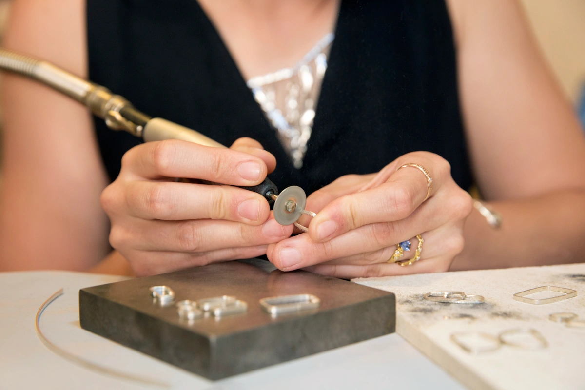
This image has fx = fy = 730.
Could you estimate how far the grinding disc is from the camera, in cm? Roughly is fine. 36 cm
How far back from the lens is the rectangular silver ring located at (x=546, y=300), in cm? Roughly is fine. 35 cm
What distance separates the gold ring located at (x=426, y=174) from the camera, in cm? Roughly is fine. 40 cm
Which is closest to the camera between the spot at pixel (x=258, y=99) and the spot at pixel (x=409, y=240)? the spot at pixel (x=409, y=240)
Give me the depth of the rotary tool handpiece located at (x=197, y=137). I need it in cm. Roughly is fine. 41 cm
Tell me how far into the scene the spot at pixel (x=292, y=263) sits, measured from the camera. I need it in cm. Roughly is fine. 37 cm
